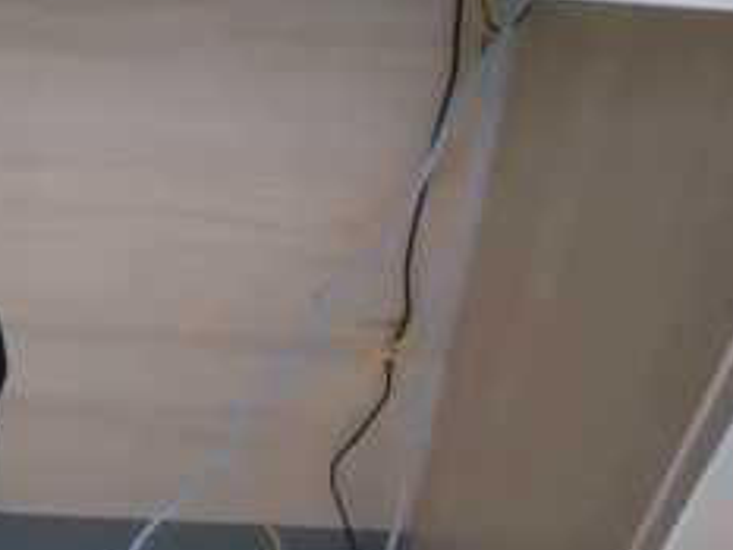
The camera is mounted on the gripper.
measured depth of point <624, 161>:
53.0 cm
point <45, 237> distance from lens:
92.4 cm
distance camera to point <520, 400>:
70.2 cm
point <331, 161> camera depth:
87.7 cm
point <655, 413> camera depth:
45.4 cm
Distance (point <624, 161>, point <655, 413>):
14.0 cm
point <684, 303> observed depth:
43.8 cm
